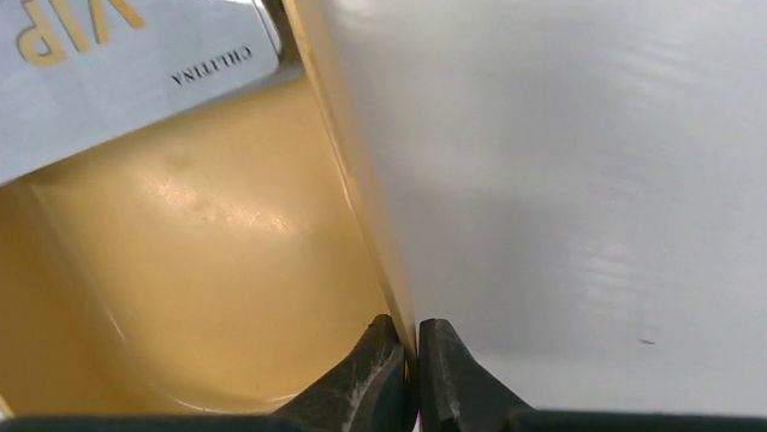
For the fingers to line up with the orange-tan oval tray located at <215, 250>, the hand should shift 6 centimeters to the left.
With the gripper as reference, the silvery credit card located at <83, 64> sits to the left.
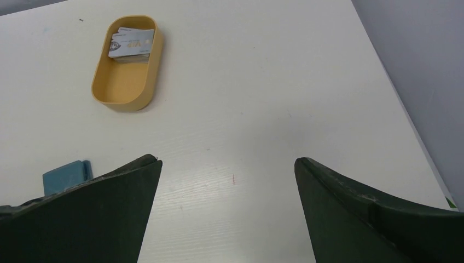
For the fingers to line up with the card holder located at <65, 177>, the hand should shift 27 centimeters to the left.
With the gripper as reference, the tray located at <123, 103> sits to the left.
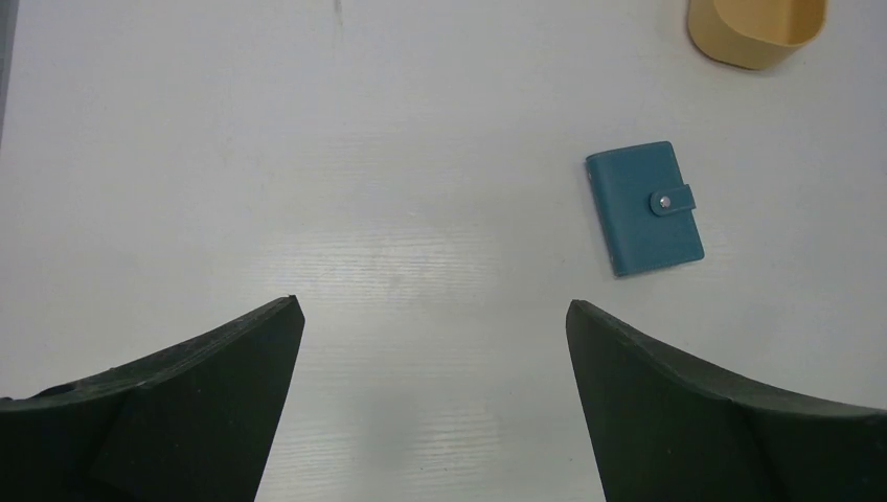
For the fingers to line up with the card holder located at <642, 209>, the hand should shift 16 centimeters to the right.
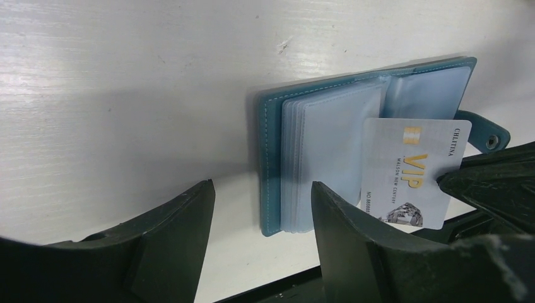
For the fingers to line up with the credit card located at <410, 170>, the hand should shift 9 centimeters to the right.
